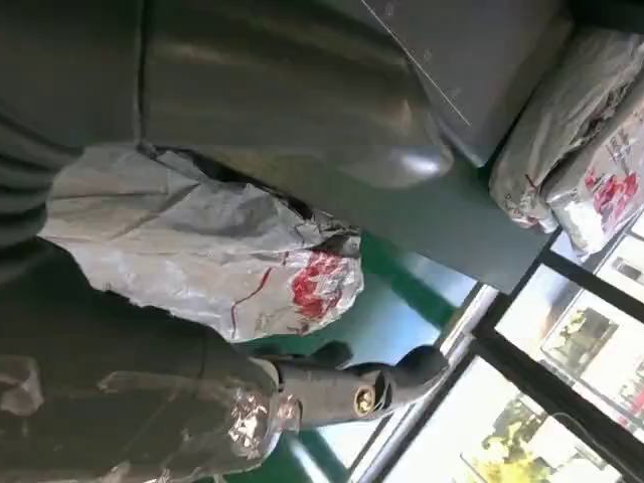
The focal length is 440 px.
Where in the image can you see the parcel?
[209,252]

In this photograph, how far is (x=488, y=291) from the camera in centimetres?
80.6

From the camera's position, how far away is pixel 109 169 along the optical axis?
240mm

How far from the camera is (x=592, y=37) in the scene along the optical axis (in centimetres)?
39.2

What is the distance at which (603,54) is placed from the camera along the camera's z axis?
0.389 m

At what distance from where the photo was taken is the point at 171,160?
268mm
